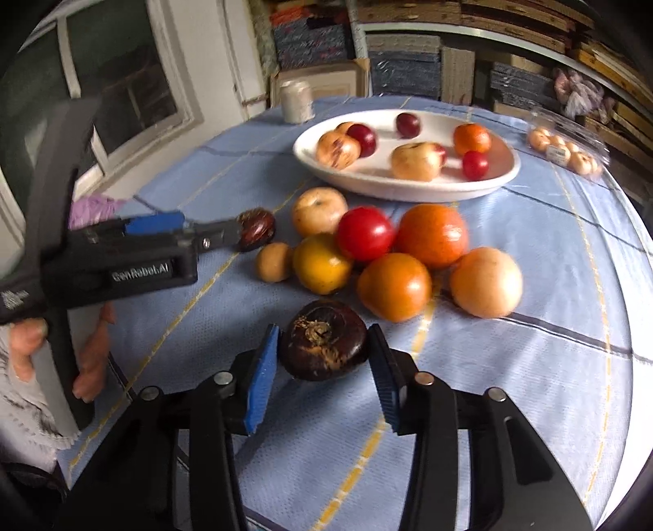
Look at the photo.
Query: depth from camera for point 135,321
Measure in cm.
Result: 17
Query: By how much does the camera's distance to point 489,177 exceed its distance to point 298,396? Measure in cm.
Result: 8
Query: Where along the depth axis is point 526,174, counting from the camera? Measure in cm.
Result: 23
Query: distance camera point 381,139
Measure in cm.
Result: 31
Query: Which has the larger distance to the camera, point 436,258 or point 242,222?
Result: point 242,222
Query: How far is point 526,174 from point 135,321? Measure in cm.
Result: 46
